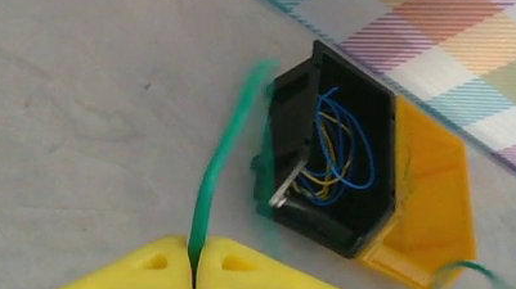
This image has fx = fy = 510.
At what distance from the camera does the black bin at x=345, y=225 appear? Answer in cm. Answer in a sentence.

In camera coordinates, the black bin at x=345, y=225 has a depth of 48.4 centimeters.

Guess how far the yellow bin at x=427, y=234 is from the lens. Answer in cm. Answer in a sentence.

The yellow bin at x=427, y=234 sits 56.6 centimeters from the camera.

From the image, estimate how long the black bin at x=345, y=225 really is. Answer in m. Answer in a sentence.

The estimated length of the black bin at x=345, y=225 is 0.187 meters.

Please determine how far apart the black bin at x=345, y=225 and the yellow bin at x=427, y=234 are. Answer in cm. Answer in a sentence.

The yellow bin at x=427, y=234 lies at a distance from the black bin at x=345, y=225 of about 14.9 centimeters.

